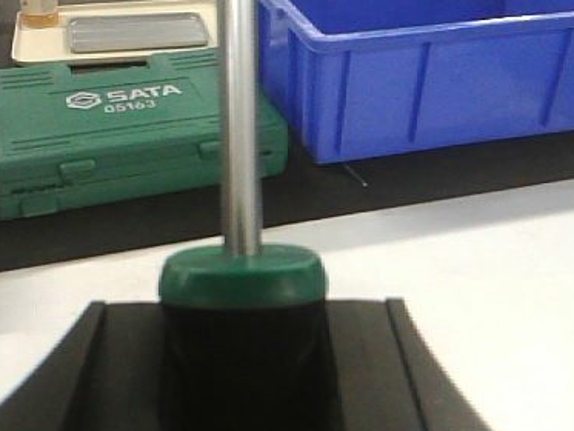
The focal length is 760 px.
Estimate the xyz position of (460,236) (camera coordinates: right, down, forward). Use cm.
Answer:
(20.0, 2.3, 89.3)

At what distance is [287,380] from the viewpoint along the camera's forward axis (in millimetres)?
102

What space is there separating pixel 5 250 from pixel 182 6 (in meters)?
0.74

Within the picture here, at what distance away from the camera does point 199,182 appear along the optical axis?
869 millimetres

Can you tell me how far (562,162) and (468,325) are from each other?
350mm

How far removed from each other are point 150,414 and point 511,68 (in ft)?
3.03

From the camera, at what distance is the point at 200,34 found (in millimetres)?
1260

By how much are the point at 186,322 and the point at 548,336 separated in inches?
28.43

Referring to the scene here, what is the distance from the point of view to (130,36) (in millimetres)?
1239

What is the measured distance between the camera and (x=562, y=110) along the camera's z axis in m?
1.01

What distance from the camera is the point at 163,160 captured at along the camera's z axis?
2.749 ft

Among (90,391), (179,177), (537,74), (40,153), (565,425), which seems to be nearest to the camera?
(90,391)

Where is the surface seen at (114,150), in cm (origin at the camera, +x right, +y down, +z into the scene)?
(-18.6, -7.0, 81.1)

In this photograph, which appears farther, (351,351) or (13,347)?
(13,347)

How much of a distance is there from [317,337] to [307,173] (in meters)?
0.83

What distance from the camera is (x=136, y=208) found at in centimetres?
84.9

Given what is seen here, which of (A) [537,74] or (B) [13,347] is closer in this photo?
(B) [13,347]

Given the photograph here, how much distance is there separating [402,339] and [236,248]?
28 millimetres

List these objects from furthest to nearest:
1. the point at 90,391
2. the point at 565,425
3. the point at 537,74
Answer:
1. the point at 537,74
2. the point at 565,425
3. the point at 90,391

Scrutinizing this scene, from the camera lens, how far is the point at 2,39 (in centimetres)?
123.9

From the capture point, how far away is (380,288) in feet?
2.65

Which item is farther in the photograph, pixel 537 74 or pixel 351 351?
pixel 537 74

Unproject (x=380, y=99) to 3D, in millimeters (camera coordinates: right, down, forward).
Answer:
(112, -138, 903)
